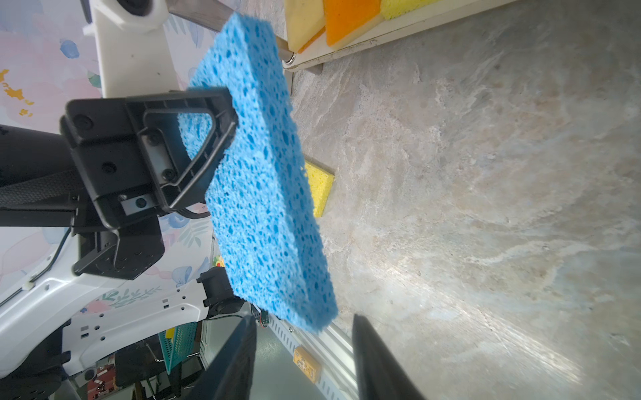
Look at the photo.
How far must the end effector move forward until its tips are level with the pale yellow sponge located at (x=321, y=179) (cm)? 29.7 cm
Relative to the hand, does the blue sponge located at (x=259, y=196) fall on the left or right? Left
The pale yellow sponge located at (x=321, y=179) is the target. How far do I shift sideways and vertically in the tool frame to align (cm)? 3.5 cm to the right, then 5.7 cm down
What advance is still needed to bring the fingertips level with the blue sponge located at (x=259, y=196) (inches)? 1.5 in
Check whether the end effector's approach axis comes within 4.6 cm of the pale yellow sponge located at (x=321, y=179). No
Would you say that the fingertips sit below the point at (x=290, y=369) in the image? No
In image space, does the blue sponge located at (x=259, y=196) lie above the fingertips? Yes
